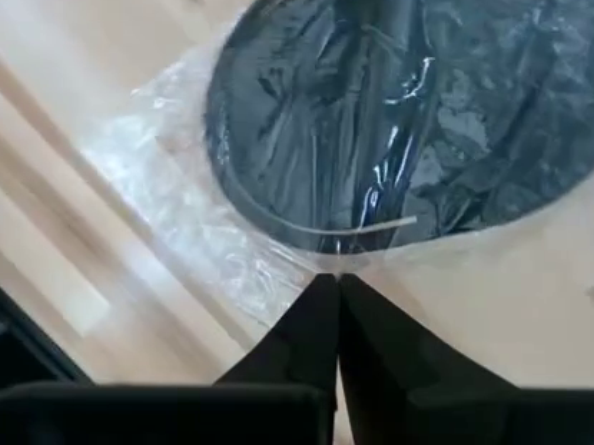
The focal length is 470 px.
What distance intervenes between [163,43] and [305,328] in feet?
0.470

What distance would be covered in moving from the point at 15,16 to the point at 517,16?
195 mm

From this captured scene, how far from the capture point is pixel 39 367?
27.3cm

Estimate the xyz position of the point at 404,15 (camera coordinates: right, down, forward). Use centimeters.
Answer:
(3.4, -6.5, 14.3)

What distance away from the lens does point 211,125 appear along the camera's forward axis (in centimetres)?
18.2

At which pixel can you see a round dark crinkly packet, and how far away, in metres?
(435,96), 0.149 metres

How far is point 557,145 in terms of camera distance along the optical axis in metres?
0.148

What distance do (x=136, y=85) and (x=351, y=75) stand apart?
0.295 ft

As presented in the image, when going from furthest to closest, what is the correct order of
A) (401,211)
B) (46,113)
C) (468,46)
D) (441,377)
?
(46,113), (401,211), (468,46), (441,377)

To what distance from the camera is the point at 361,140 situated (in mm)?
160

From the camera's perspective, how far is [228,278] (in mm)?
208

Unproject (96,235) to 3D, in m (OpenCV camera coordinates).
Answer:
(-0.097, 0.006, 0.223)

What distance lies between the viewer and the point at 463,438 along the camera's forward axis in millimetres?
44

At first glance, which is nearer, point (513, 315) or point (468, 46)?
point (468, 46)

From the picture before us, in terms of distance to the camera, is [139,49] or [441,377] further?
[139,49]

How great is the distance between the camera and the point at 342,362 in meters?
0.092

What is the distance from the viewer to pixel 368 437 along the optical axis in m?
0.078

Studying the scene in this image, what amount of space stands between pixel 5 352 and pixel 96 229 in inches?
4.43
